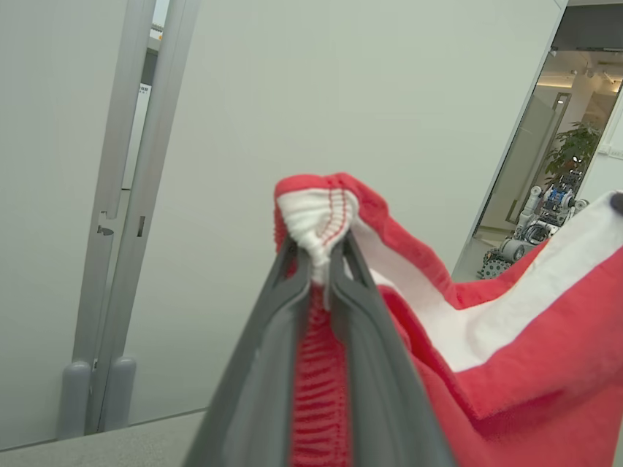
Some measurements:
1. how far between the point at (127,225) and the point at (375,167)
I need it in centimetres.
51.3 centimetres
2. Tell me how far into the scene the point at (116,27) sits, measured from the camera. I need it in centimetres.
43.7 centimetres
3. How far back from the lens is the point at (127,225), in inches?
21.5 inches
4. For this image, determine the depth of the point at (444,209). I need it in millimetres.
996 millimetres
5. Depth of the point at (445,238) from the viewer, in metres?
1.057 metres
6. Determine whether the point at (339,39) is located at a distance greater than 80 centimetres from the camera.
Nope
